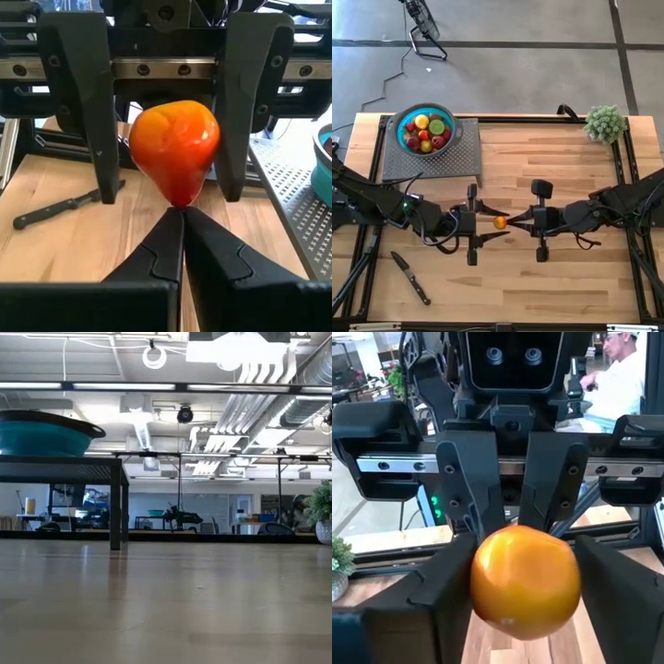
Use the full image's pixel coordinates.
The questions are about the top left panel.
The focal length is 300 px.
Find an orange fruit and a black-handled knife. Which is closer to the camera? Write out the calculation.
Orange fruit: at (174, 147), depth ≈ 9.4 cm
Black-handled knife: at (65, 205), depth ≈ 51.7 cm
Compare the depths: 9.4 < 51.7
Closer to the camera: orange fruit
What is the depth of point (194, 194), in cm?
10.6
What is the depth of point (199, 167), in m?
0.098
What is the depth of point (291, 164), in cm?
50.5
